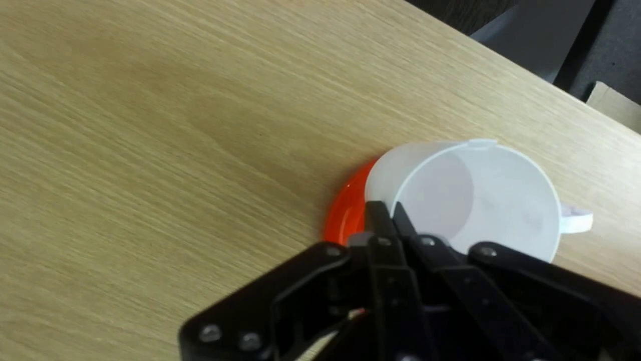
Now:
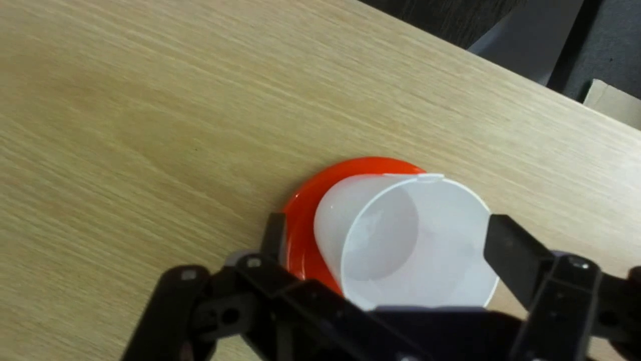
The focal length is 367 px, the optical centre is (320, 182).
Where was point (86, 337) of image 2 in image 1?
[157, 299]
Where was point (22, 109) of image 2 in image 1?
[99, 89]
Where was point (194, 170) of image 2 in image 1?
[258, 154]
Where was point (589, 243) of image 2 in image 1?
[591, 230]
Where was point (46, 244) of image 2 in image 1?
[121, 215]
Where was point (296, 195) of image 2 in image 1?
[351, 182]
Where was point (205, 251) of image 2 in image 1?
[265, 226]
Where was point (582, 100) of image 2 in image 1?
[586, 101]
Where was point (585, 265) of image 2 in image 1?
on the gripper
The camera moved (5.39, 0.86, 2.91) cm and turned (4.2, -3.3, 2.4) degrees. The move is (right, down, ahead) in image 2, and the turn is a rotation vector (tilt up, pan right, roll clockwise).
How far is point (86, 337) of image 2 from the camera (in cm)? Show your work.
Same point in image 1: (157, 299)
Lens distortion: small
Without the rotation = (157, 299) rotated by (-4.2, 3.3, -2.4) degrees = (183, 333)
Disparity in x = 183 − 86 = 97 px
Pixels from centre = 183 − 320 = -137 px
Depth = (focal length × move right − pixels from centre × move ahead) / disparity = (367 × 5.39 − (-137) × 2.91) / 97 = (1978.13 − (-398.67)) / 97 = 2376.8 / 97 = 24.5 cm
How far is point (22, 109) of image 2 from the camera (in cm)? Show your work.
Same point in image 1: (99, 89)
Lens distortion: small
Without the rotation = (99, 89) rotated by (-4.2, 3.3, -2.4) degrees = (127, 128)
Disparity in x = 127 − 22 = 105 px
Pixels from centre = 127 − 320 = -193 px
Depth = (focal length × move right − pixels from centre × move ahead) / disparity = (367 × 5.39 − (-193) × 2.91) / 105 = (1978.13 − (-561.63)) / 105 = 2539.76 / 105 = 24.2 cm
